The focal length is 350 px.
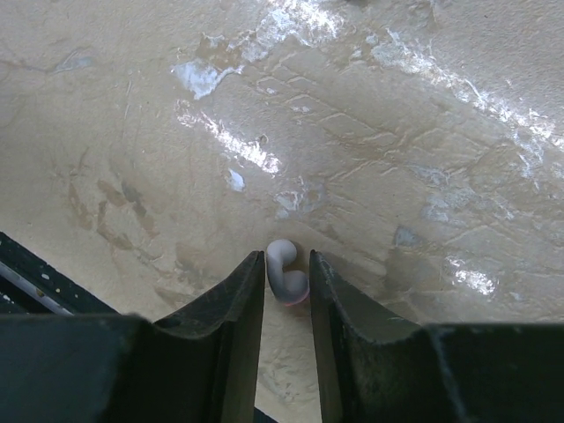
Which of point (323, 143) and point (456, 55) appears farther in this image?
point (323, 143)

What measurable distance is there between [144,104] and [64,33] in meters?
0.055

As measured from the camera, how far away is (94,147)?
17.6 cm

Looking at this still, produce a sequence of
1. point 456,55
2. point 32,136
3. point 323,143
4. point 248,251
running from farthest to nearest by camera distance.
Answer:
1. point 32,136
2. point 248,251
3. point 323,143
4. point 456,55

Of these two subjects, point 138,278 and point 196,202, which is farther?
point 138,278

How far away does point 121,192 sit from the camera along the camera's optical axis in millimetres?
178

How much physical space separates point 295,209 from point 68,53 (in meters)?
0.136

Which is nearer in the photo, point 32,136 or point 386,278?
point 386,278

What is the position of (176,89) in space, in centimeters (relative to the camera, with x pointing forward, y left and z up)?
(15.5, 5.0, 5.7)

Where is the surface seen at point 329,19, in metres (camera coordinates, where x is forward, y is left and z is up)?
(0.129, -0.015, 0.074)

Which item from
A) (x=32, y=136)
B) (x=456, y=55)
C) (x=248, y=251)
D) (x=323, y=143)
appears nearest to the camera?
(x=456, y=55)

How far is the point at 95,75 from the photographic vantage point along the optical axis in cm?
16.6

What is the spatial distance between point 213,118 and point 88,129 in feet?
0.237

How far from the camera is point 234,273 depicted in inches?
4.44

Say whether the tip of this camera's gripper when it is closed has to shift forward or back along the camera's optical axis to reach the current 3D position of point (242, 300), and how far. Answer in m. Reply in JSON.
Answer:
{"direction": "back", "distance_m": 0.060}

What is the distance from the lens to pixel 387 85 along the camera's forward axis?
0.128 m

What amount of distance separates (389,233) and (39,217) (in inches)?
7.75

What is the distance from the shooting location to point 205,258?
0.172 metres

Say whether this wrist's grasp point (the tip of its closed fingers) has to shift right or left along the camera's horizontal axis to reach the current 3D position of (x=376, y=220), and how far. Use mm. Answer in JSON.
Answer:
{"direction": "right", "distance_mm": 37}

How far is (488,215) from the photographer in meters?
0.128

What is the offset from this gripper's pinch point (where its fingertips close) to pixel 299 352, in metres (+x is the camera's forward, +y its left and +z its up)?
(0.019, -0.006, -0.048)

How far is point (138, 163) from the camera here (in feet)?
0.559

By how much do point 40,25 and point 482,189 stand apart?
0.215m

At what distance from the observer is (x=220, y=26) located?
0.142 m

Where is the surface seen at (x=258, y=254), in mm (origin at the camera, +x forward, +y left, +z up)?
(138, 12, -15)

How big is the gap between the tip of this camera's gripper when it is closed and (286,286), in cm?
1.3
